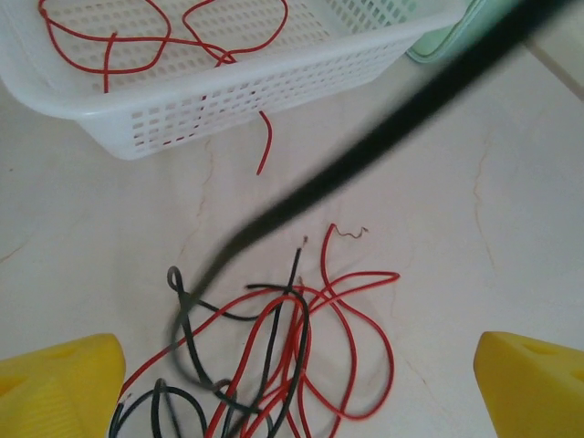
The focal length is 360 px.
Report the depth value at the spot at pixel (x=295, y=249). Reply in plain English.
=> I'd say 28.2 centimetres.
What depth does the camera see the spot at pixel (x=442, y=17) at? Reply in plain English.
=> Maybe 28.8 centimetres.
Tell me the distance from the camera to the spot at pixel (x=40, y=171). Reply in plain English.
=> It's 26.1 centimetres away.
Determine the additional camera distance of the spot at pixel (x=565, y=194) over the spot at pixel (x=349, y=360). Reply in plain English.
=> Something like 13.2 centimetres.
